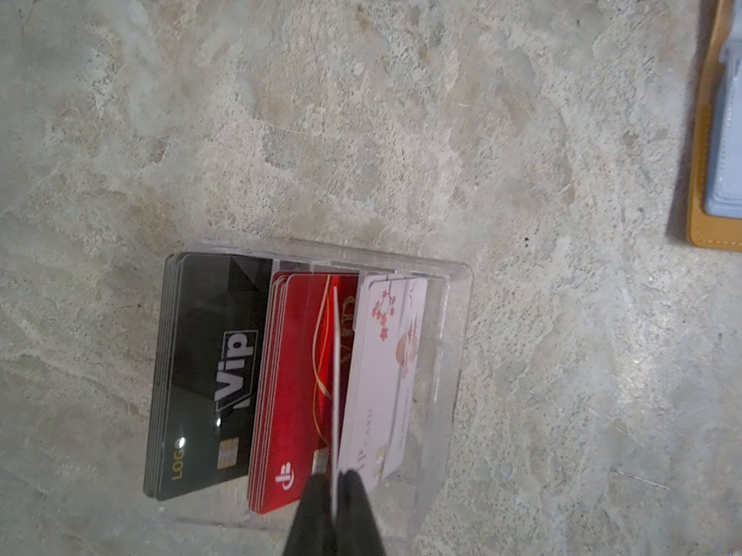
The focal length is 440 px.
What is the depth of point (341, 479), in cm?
9.0
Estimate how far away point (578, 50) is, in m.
0.201
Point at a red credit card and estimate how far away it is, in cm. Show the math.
Position in the image: (295, 436)
Edges: (287, 503), (319, 273)
Apparent size = sqrt((319 - 287)^2 + (503 - 273)^2) = 232 px
True size: about 8.6 cm
Distance from the camera = focal length * true size / apparent size = 440 * 8.6 / 232 = 16.3 cm
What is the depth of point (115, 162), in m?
0.235
